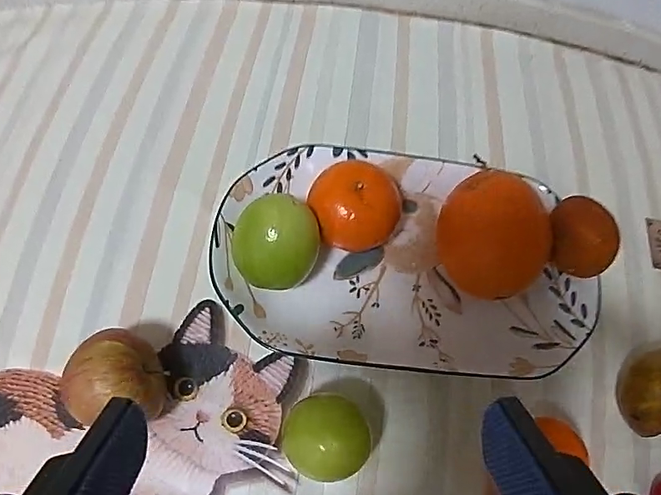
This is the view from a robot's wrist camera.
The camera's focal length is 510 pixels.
Would the green apple @ (275, 242) be too wide to fit between fingers spread 3 in apart? True or false?
Answer:
False.
right or left: to end up in the horizontal centre of the frame, which way does the reddish apple @ (113, 375) move?
Answer:
Right.
Which way across the photo must the darker orange @ (586, 236) be dragged so that it reaches the reddish apple @ (113, 375)? Answer right or left.
Answer:
Left.
To get to the green apple @ (275, 242), what vertical direction in the photo does the reddish apple @ (113, 375) need to move in?
Answer:
Up.
When the green apple @ (275, 242) is moved to the darker orange @ (586, 236), does it go right or left in the photo?
Answer:
Right.
